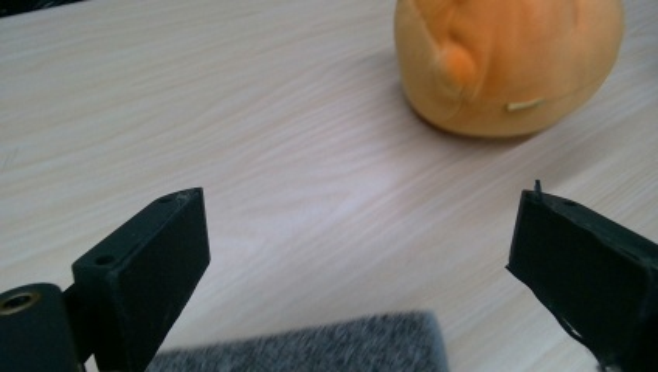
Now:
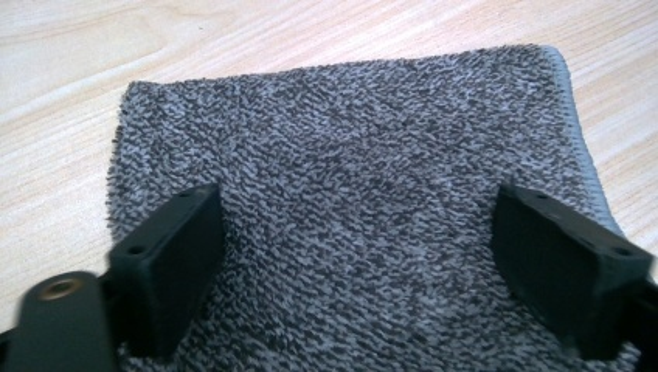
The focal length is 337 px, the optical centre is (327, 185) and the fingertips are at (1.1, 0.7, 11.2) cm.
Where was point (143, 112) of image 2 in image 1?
out of view
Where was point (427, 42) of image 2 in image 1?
[352, 293]
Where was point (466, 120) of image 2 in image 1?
out of view
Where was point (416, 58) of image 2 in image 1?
[337, 324]
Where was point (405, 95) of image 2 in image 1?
[327, 364]
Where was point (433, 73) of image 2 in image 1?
[349, 340]
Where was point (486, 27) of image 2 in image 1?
[396, 277]
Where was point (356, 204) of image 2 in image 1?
out of view
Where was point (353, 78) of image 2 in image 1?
[289, 350]
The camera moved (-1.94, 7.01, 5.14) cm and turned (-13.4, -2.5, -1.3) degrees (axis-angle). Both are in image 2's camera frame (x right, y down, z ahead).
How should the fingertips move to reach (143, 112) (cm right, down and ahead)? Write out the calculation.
Match in image 1: out of view, so can't triangulate
Depth ≈ 11.0 cm
Right of the camera = (x - centre x) * depth / focal length = (143 - 327) * 11.0 / 337 = -6.0 cm
Down from the camera = (y - centre y) * depth / focal length = (112 - 185) * 11.0 / 337 = -2.4 cm
From the fingertips = (right, down, depth) - fingertips = (-6.0, -2.4, 11.0) - (1.1, 0.7, 11.2) = (-7.1, -3.1, -0.2) cm
Would closing now pinch that exact spot? no
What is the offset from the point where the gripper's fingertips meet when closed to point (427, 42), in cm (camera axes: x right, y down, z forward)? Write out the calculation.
Match in image 1: (352, 293)
Lens distortion: small
Corrected for the turn = (352, 293) rotated by (13.4, 2.5, 1.3) degrees = (364, 212)
Disparity in y = 212 - 42 = 170 px
Pixels from centre = 212 - 185 = 27 px
Depth = (focal length * move down - pixels from centre * move ahead) / disparity = (337 * 7.01 - 27 * 5.14) / 170 = (2362.37 - 138.78) / 170 = 2223.59 / 170 = 13.1 cm
Right of the camera = (x - centre x) * depth / focal length = (427 - 327) * 13.1 / 337 = 3.9 cm
Down from the camera = (y - centre y) * depth / focal length = (42 - 185) * 13.1 / 337 = -5.6 cm
From the fingertips = (right, down, depth) - fingertips = (3.9, -5.6, 13.1) - (1.1, 0.7, 11.2) = (2.8, -6.3, 1.9) cm
Would closing now pinch that exact spot? no
